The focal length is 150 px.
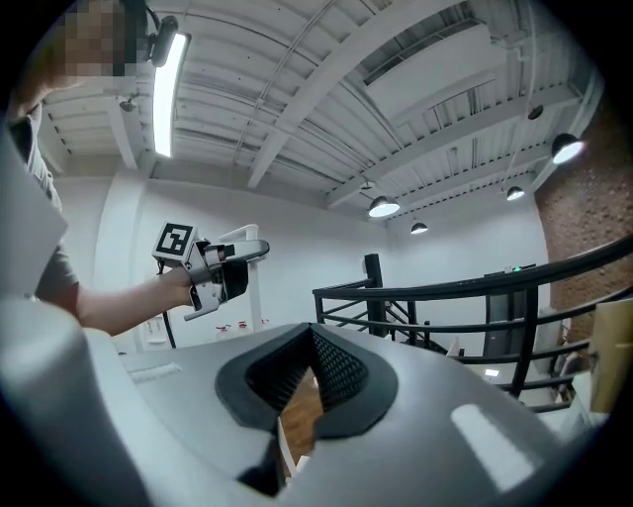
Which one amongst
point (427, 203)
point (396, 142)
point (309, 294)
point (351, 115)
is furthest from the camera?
point (427, 203)

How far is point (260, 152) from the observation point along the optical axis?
185.5 cm

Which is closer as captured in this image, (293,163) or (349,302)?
(293,163)

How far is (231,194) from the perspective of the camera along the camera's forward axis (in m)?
2.188

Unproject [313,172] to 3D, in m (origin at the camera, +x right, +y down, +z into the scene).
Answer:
(-0.006, -1.460, 2.618)

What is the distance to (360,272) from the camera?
12.985 ft

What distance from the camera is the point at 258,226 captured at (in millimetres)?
2427

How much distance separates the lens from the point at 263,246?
0.835 ft

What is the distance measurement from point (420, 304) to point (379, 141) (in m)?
5.021

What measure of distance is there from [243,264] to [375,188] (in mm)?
3824

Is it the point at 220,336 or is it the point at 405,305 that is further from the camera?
the point at 405,305

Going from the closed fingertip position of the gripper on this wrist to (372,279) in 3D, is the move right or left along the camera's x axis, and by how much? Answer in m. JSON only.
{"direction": "right", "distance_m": 0.803}

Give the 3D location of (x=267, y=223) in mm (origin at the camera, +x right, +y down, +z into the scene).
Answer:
(-804, -477, 2534)

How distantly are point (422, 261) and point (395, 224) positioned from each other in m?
1.774

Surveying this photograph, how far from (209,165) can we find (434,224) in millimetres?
6354

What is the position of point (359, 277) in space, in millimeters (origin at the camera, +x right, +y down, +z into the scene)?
(1252, 741, 3907)

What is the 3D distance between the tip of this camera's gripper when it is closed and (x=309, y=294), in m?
2.842

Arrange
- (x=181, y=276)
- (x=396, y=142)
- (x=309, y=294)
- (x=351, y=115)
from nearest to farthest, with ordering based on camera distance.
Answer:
(x=181, y=276), (x=351, y=115), (x=396, y=142), (x=309, y=294)

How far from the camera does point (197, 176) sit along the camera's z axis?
1.834 meters

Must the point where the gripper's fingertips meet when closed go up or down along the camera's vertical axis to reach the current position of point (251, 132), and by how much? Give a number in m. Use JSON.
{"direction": "up", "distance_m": 1.631}

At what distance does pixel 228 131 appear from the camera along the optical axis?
149.0 cm

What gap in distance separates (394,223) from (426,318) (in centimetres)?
368.6

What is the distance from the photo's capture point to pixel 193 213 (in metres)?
1.797

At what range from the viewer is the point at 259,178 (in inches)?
85.67

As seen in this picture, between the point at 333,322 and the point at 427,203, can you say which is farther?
the point at 427,203

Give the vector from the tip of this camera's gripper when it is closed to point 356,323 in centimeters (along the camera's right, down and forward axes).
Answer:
(32.0, 47.5, 88.8)

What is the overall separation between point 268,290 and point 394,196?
4009mm
